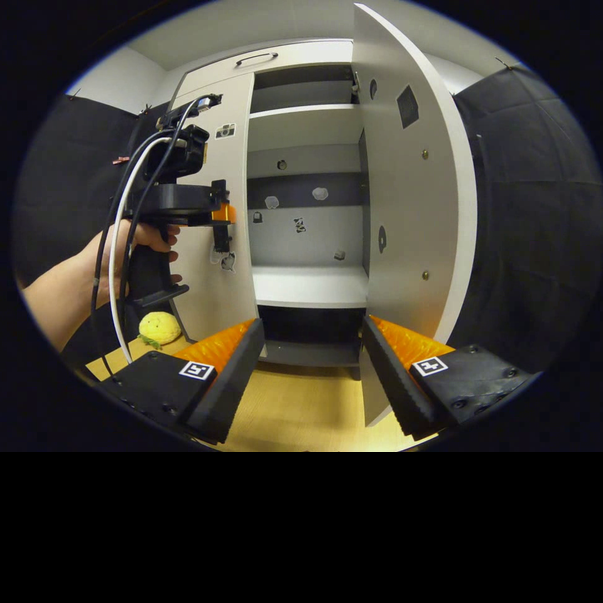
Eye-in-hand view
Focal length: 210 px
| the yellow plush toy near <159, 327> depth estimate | 44.8 centimetres. |
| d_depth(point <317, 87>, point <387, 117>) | 21.9 centimetres. |
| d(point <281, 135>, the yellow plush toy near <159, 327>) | 76.3 centimetres. |
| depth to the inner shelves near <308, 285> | 45.6 centimetres. |
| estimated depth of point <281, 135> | 50.1 centimetres. |
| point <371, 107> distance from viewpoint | 26.0 centimetres. |
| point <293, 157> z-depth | 61.2 centimetres. |
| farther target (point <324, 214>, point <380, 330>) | Point <324, 214>. |
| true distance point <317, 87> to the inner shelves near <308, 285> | 58.5 centimetres. |
